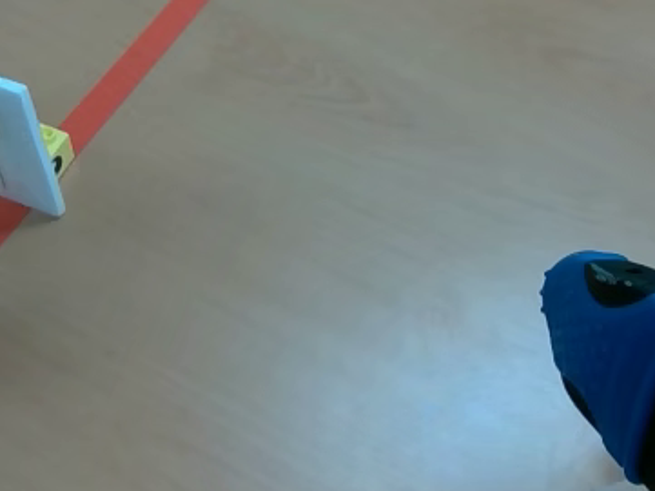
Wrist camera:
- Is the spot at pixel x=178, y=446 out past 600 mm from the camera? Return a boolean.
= false
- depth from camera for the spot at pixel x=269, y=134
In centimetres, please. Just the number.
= 41.1
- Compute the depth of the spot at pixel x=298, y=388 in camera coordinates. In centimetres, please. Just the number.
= 33.7
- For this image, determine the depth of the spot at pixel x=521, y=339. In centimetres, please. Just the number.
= 36.6
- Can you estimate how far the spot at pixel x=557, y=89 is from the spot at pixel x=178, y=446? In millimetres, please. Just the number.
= 323
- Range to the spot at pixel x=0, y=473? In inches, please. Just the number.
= 11.8
